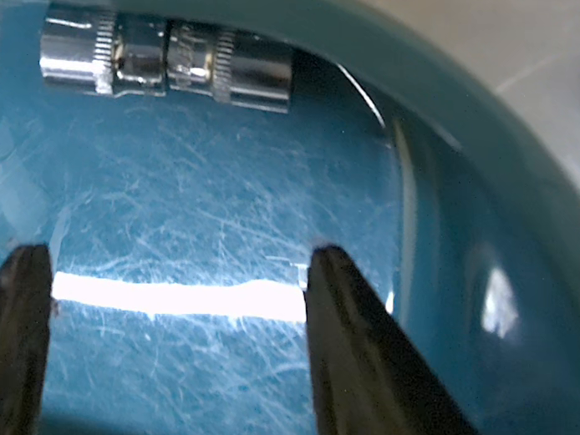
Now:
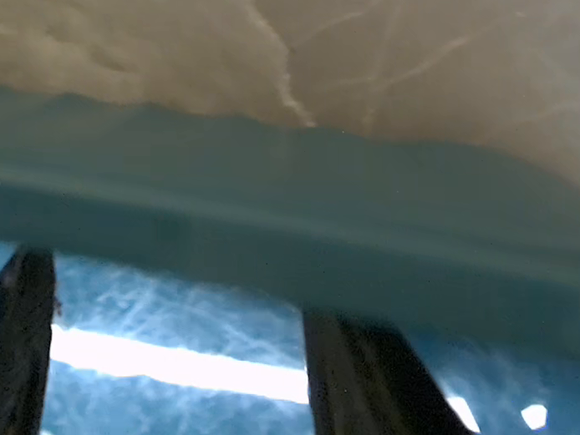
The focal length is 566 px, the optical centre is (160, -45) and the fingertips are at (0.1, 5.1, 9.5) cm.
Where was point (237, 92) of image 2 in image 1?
out of view
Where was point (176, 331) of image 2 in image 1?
[60, 153]
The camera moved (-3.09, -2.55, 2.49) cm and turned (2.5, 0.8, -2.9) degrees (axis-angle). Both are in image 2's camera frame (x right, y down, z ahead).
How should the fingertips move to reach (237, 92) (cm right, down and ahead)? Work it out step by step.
Same point in image 1: out of view, so can't triangulate
Estimated depth ≈ 10.8 cm
Right of the camera ≈ 1.5 cm
Down from the camera ≈ 2.4 cm
Offset = (right, down, depth) - fingertips = (1.5, 2.4, 10.8) - (0.1, 5.1, 9.5) = (1.4, -2.7, 1.3) cm
Is that point where the fingertips would close? no
